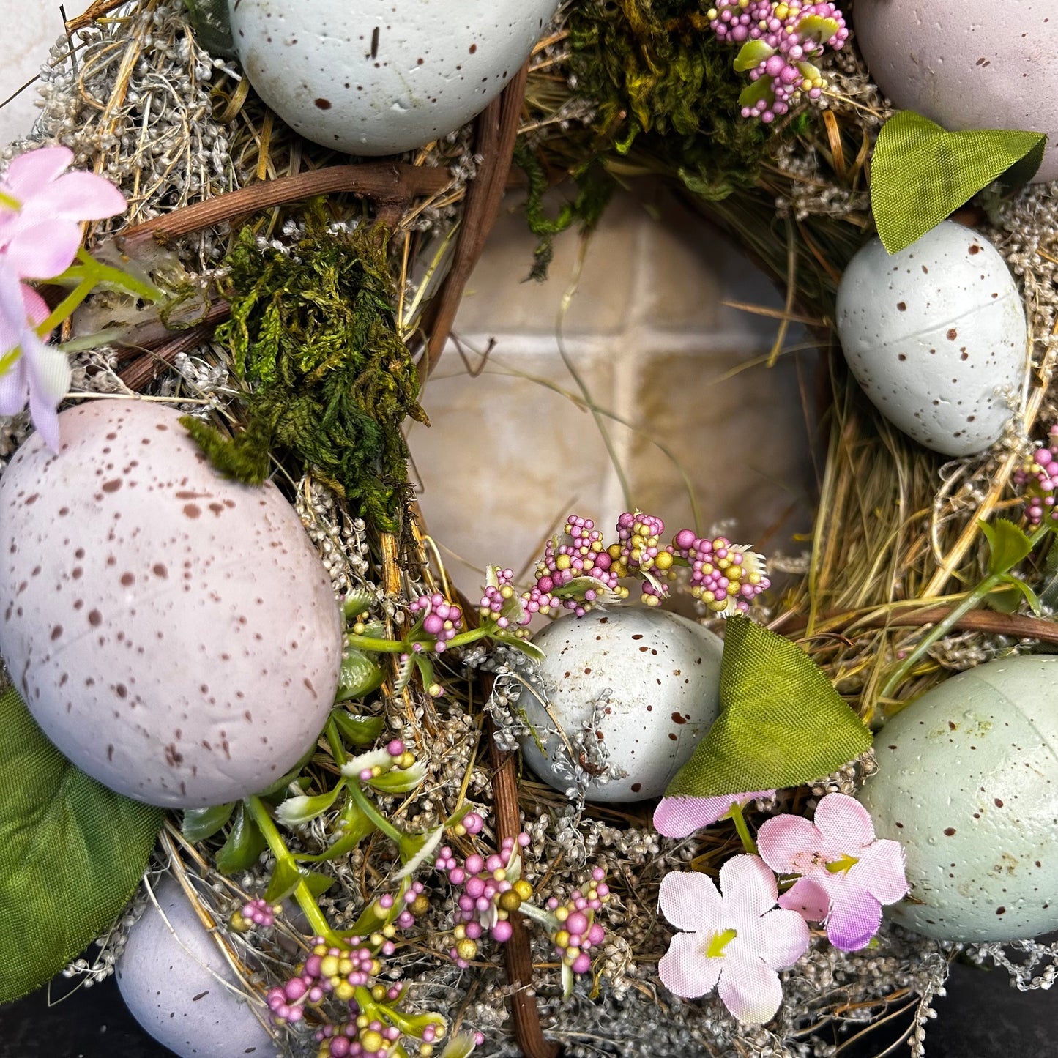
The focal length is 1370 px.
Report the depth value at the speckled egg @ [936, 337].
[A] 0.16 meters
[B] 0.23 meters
B
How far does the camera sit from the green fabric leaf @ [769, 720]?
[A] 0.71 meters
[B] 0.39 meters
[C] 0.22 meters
C
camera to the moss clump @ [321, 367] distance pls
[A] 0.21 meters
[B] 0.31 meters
A
